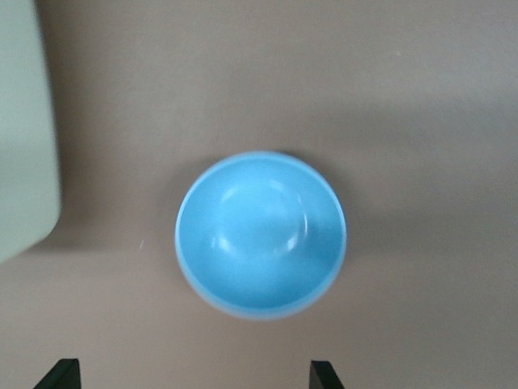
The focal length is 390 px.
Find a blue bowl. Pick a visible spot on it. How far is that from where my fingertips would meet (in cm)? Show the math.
Where the fingertips would meet: at (194, 383), depth: about 16.4 cm
Blue bowl: at (261, 234), depth: about 34.5 cm
Forward = object depth - fingertip depth = 34.5 - 16.4 = 18.1 cm
Right of the fingertips: about 4.8 cm
Down from the fingertips: about -6.4 cm
Straight-line distance = sqrt(forward^2 + right^2 + down^2) = sqrt(18.1^2 + 4.8^2 + (-6.4)^2) = 19.8 cm
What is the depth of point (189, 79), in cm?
32.5
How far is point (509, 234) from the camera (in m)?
0.338
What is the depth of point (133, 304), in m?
0.390
